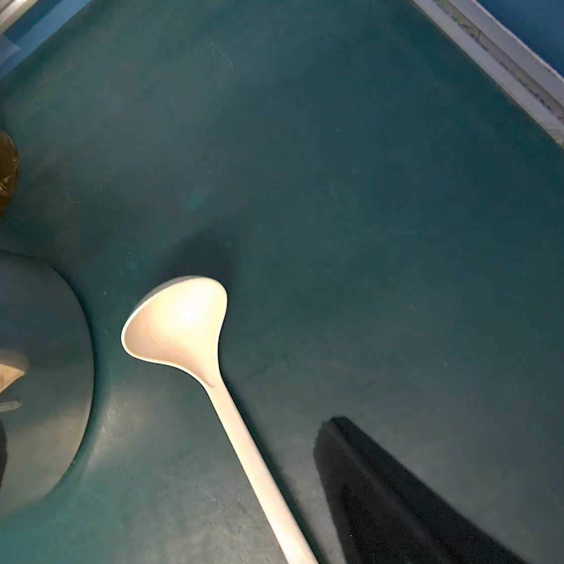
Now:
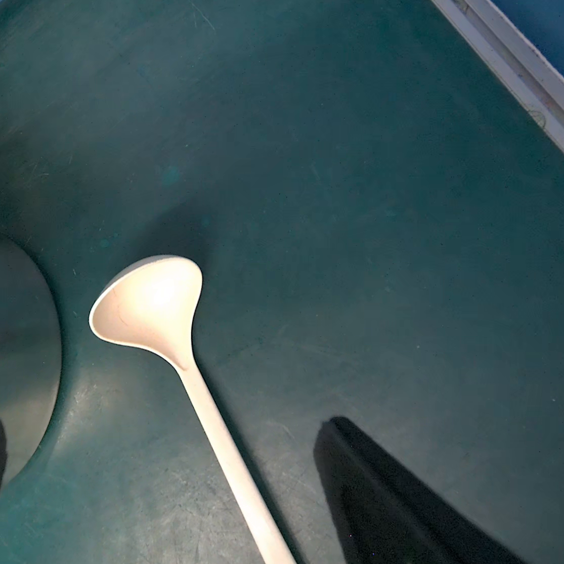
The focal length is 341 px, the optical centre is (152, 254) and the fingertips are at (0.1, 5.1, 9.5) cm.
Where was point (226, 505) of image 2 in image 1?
[256, 523]
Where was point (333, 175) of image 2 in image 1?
[352, 197]
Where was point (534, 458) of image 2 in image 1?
out of view
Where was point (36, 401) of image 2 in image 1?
[70, 417]
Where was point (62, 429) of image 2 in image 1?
[95, 445]
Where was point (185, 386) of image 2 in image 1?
[213, 402]
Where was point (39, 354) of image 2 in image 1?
[73, 371]
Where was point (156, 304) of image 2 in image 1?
[183, 323]
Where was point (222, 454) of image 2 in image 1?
[251, 471]
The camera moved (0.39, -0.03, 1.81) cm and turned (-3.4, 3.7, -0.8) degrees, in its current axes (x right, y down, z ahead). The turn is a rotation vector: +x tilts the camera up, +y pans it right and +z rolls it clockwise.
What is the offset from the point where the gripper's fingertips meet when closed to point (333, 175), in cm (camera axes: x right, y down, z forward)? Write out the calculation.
Match in image 1: (352, 197)
Lens distortion: small
Without the rotation = (352, 197) rotated by (3.4, -3.7, 0.8) degrees = (326, 181)
Disparity in x = 326 − 333 = -7 px, too small to triangulate
Estimated depth ≈ 27.3 cm
Right of the camera ≈ 14.5 cm
Down from the camera ≈ -5.9 cm
From the fingertips = (right, down, depth) − fingertips = (14.5, -5.9, 27.3) − (0.1, 5.1, 9.5) = (14.4, -11.0, 17.8) cm
Between the fingers? no
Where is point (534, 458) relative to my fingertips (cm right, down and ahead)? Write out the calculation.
Match in image 1: out of view, so can't triangulate
Estimated depth ≈ 20.8 cm
Right of the camera ≈ 23.4 cm
Down from the camera ≈ 11.7 cm
From the fingertips = (right, down, depth) − fingertips = (23.4, 11.7, 20.8) − (0.1, 5.1, 9.5) = (23.3, 6.6, 11.3) cm
Between the fingers? no
